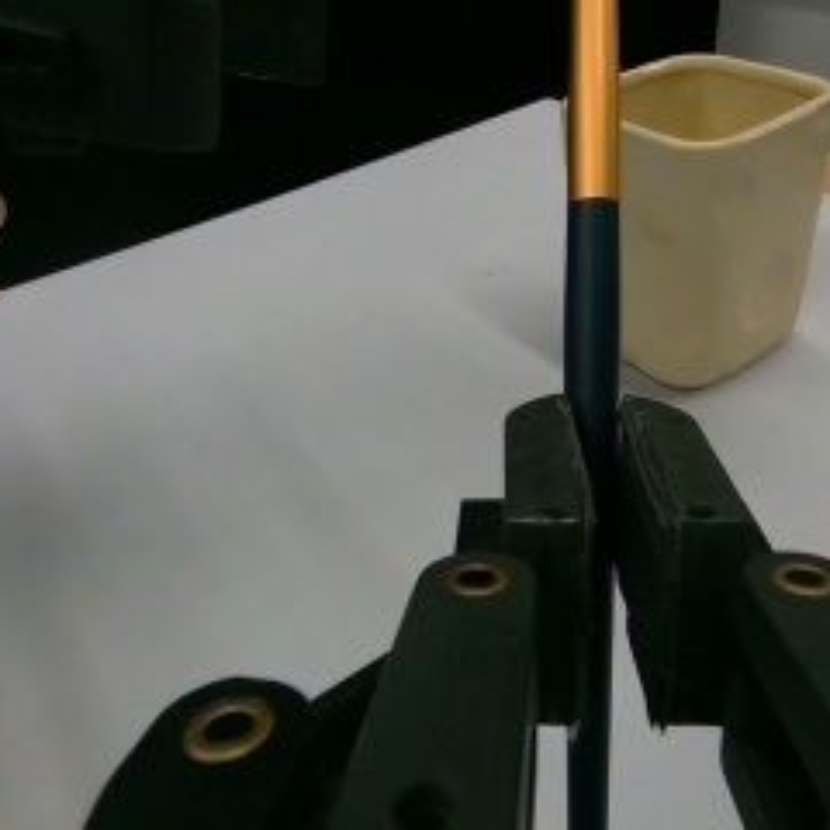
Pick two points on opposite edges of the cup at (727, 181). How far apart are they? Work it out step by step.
Real size ~ 12.8 cm
Edge pixels: (727, 57), (727, 371)
Size in the image = 371 - 57 = 314 px
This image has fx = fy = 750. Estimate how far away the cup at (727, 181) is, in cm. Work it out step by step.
Distance = focal length * real size / size in the image = 750 * 12.8 / 314 = 30.6 cm
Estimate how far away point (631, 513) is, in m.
0.084
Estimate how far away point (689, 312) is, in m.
0.284
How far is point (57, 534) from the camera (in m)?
0.284
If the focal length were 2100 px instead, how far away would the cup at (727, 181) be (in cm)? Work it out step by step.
Distance = focal length * real size / size in the image = 2100 * 12.8 / 314 = 85.6 cm
